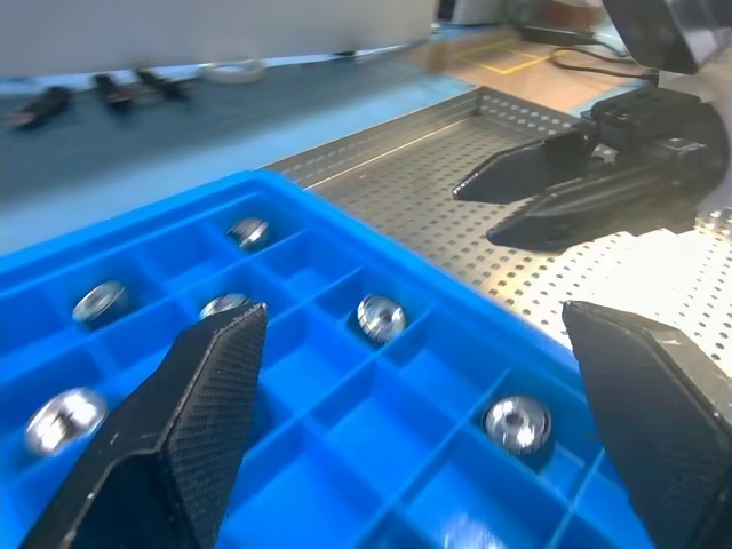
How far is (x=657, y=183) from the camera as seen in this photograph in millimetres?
184

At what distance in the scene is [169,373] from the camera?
0.237ft

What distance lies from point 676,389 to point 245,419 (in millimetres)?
75

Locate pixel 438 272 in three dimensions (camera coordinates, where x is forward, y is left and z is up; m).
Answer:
(0.267, -0.042, 0.001)

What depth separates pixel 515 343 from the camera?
235 millimetres

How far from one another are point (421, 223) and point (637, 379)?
1.130ft

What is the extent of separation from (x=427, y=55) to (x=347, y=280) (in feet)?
2.313

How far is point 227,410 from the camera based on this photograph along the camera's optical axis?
0.079 m

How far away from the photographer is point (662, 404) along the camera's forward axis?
2.78 inches

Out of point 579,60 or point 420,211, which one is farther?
point 579,60

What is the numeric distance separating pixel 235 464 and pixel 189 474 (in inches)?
0.68

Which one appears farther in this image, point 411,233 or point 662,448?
point 411,233

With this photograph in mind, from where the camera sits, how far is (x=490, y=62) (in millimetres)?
838

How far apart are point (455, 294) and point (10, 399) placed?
0.761 feet

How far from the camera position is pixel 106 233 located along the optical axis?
0.903ft

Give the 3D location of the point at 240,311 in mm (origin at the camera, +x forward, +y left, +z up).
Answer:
(95, 27, -8)

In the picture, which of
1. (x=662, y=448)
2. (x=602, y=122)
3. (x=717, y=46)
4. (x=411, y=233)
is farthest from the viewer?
(x=411, y=233)

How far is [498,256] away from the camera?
15.11 inches

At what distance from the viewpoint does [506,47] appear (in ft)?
3.048

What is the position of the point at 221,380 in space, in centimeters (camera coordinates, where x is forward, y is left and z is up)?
(7.8, 2.6, -1.9)

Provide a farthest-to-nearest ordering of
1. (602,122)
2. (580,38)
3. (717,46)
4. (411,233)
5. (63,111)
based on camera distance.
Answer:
(580,38) > (63,111) > (411,233) > (602,122) > (717,46)

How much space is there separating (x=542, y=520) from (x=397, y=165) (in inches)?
15.23
